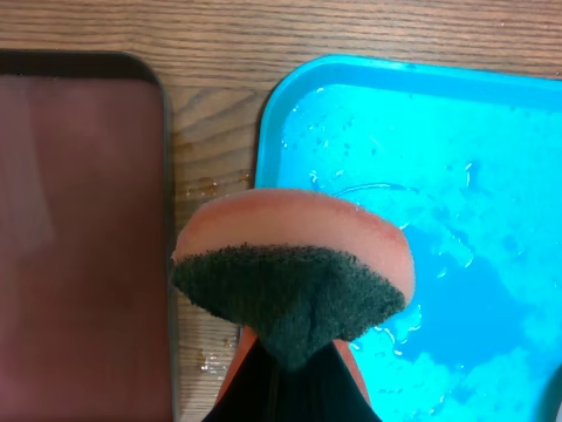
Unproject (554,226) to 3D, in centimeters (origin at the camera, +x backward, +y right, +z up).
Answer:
(-25.8, 19.1, -1.1)

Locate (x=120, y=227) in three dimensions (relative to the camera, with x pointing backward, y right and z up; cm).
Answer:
(-25.5, -10.7, -1.1)

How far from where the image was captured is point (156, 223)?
25.5 centimetres

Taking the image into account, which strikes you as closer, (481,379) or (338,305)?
(338,305)

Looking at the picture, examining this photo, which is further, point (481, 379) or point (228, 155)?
point (481, 379)

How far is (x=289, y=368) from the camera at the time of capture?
71 millimetres

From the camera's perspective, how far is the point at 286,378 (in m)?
0.071

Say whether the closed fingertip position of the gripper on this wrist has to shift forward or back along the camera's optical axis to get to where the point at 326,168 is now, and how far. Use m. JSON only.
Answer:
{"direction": "forward", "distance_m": 0.155}

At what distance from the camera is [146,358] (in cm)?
27.1

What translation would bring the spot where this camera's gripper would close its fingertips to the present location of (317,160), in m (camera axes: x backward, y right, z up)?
(-0.154, 0.022, 0.067)

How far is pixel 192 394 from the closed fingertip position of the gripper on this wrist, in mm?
220

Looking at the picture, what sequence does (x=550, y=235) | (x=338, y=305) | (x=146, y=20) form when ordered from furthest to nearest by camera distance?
(x=550, y=235), (x=146, y=20), (x=338, y=305)

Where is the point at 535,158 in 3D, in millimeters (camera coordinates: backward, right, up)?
(-250, 172, 35)

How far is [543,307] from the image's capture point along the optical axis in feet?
0.878

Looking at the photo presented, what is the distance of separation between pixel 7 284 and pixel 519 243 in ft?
1.158

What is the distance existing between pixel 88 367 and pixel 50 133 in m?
0.163

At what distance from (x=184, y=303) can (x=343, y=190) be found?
0.134 m

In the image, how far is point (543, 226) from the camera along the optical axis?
25.8 centimetres

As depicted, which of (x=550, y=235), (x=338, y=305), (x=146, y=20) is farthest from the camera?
(x=550, y=235)

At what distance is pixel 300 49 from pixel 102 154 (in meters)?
0.143

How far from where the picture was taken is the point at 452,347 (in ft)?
0.894

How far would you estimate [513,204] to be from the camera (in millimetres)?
255

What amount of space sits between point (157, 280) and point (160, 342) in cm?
4.6

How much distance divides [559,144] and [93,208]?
1.029 feet

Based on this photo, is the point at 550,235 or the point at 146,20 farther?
the point at 550,235

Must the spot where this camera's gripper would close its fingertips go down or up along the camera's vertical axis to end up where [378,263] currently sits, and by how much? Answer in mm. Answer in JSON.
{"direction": "up", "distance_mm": 24}

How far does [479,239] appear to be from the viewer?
259mm
